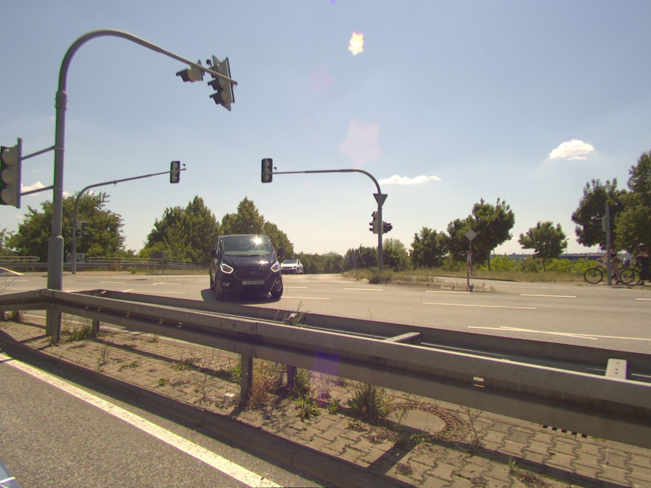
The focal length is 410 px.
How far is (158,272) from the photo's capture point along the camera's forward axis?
98.0 ft

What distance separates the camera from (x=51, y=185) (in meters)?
6.66

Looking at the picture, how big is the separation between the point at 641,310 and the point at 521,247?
146ft

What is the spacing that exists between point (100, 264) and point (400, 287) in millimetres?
24634

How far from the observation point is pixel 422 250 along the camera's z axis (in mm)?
70178

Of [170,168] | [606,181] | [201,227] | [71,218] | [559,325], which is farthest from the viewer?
[201,227]

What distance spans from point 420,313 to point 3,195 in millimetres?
8996

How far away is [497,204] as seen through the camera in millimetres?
45572

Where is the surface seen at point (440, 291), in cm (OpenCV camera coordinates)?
(399, 163, 1455)

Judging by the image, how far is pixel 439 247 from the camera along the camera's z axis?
68582mm

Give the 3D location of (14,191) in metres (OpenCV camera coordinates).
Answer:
(-6.03, -0.99, 7.44)

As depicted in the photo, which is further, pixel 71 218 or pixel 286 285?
pixel 71 218

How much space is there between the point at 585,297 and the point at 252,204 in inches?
1472

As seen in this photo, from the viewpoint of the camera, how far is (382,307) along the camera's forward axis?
10.4 m

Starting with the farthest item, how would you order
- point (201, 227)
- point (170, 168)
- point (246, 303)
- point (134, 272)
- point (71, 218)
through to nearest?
point (201, 227) → point (71, 218) → point (134, 272) → point (170, 168) → point (246, 303)

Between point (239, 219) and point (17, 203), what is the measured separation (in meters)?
36.8

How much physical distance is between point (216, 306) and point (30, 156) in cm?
532

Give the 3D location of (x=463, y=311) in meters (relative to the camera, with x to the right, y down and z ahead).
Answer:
(3.17, 1.53, 9.68)

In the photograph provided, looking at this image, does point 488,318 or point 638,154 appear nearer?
point 488,318

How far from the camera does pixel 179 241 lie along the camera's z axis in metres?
39.0

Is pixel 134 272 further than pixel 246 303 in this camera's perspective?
Yes

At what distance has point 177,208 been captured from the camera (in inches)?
1681

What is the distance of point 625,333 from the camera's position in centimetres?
731
